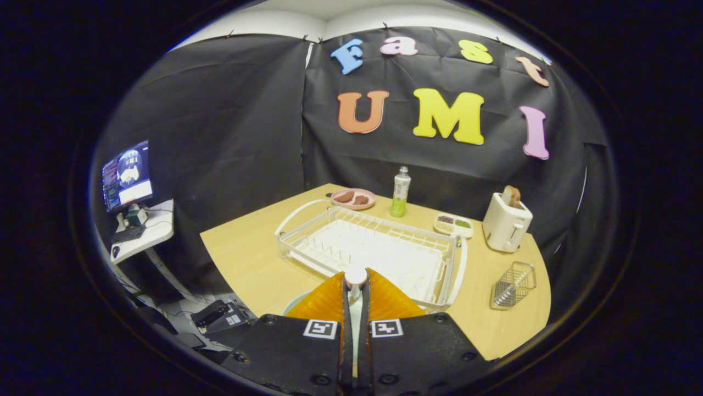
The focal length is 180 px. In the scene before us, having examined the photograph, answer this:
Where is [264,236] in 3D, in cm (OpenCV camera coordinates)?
(-27.8, 11.6, 47.9)

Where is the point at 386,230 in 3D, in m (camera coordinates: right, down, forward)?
(0.099, 0.103, 0.569)

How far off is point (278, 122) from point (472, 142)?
1028 mm

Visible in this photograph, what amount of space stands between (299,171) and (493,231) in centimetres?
109.6

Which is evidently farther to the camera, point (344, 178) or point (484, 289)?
point (344, 178)

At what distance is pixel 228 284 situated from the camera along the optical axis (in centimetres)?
27.5

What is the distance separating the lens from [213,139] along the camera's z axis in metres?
0.582

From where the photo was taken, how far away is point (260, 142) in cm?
80.5

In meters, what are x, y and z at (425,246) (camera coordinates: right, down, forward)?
(0.197, 0.144, 0.467)

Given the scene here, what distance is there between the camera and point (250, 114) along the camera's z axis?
685mm

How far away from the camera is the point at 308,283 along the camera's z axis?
33.8 centimetres

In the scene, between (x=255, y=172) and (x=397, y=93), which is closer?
(x=397, y=93)

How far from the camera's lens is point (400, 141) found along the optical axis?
32.40 inches

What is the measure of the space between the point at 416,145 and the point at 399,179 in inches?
11.75

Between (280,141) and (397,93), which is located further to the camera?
(280,141)

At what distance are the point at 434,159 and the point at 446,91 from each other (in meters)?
0.423

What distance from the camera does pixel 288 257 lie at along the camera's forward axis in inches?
16.06

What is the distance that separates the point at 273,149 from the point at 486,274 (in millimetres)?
1151

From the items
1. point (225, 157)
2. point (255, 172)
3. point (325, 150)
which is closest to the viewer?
point (225, 157)

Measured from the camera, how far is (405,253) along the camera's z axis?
0.446m

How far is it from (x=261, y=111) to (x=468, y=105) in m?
1.059

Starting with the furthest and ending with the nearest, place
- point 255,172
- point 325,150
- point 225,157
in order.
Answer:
point 325,150 → point 255,172 → point 225,157

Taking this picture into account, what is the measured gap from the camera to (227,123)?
0.608 metres
